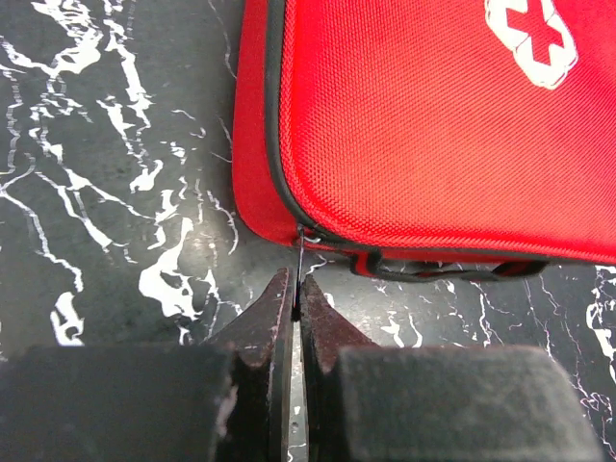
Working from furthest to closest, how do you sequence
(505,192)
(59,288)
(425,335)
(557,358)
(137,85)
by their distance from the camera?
(557,358) > (425,335) > (137,85) > (59,288) > (505,192)

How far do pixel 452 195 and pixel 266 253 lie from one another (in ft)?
0.38

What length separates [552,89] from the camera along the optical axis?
20.1cm

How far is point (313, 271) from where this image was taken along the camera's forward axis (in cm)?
24.4

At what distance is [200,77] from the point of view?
9.15 inches

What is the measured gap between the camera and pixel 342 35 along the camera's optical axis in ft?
0.56

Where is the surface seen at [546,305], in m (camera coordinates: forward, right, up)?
(0.304, 0.199, -0.058)

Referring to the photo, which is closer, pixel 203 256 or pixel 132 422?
pixel 132 422

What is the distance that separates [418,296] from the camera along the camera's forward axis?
266 mm

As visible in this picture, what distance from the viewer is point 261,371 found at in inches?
1.71

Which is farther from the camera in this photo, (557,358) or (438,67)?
(557,358)

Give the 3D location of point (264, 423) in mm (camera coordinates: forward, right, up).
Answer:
(58, -6, -29)

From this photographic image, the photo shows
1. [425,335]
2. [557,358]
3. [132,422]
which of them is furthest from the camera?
[557,358]

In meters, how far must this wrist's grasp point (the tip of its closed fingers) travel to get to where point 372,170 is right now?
0.06

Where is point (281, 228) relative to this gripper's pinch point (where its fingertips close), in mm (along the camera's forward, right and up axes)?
(27, -7, 21)

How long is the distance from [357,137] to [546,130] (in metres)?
0.11

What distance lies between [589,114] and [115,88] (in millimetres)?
267

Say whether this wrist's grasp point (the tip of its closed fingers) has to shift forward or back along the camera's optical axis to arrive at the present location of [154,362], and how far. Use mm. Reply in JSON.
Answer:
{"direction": "back", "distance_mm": 116}

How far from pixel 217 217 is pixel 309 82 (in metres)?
0.10

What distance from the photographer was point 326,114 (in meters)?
0.16

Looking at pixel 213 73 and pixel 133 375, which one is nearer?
pixel 133 375

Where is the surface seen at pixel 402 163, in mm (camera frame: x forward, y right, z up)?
(167, 45, 31)

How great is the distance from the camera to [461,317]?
0.907 feet

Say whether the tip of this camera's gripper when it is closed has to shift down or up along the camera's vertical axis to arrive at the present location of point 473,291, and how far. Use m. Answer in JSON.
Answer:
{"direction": "down", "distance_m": 0.024}

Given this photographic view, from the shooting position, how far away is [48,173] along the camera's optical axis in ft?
0.66

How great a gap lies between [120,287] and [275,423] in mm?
173

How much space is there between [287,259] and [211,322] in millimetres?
59
